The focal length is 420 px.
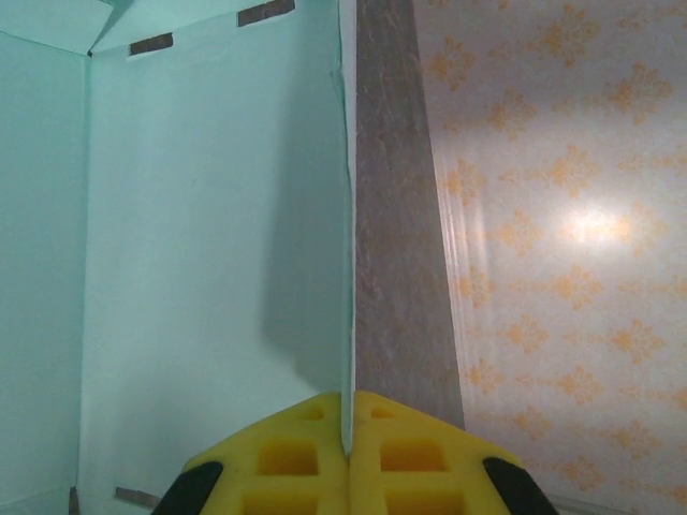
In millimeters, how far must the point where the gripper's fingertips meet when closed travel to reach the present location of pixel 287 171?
69

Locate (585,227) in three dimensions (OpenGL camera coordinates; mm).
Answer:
(279, 31, -489)

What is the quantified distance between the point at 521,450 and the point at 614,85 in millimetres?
508

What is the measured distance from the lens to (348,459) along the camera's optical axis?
0.07 meters

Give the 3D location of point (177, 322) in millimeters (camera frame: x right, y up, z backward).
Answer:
(-54, -22, -134)

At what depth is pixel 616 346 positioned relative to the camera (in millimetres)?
516

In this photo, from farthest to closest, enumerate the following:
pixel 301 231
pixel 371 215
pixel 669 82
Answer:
1. pixel 669 82
2. pixel 371 215
3. pixel 301 231

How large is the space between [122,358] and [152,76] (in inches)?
3.72

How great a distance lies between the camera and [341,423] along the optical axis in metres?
0.07

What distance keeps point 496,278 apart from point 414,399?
0.20 metres

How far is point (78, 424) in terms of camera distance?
146 millimetres

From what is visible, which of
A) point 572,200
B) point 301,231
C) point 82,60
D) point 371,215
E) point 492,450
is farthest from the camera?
point 572,200

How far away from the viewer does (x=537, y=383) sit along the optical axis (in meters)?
0.58

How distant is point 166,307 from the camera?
0.445 feet

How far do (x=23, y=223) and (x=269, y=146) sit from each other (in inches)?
3.40

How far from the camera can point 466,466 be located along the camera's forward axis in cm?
6.2

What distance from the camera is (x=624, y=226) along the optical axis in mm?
471

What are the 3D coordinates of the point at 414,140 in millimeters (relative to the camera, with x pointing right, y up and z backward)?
(77, 132, -484)

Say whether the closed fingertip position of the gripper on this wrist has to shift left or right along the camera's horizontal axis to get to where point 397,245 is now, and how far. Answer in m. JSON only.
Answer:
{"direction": "right", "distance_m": 0.051}

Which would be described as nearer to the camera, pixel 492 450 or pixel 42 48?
pixel 492 450

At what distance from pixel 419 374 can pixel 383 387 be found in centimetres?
9.9

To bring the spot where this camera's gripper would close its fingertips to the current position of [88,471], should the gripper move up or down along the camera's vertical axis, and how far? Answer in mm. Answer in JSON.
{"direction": "down", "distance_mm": 39}

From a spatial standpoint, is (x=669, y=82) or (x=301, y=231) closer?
(x=301, y=231)

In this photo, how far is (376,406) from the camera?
83mm

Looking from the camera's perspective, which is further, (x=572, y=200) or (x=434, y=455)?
(x=572, y=200)

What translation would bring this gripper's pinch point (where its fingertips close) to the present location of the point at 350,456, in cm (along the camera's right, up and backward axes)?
(0.0, 0.3, 2.8)

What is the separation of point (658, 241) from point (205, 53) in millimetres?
512
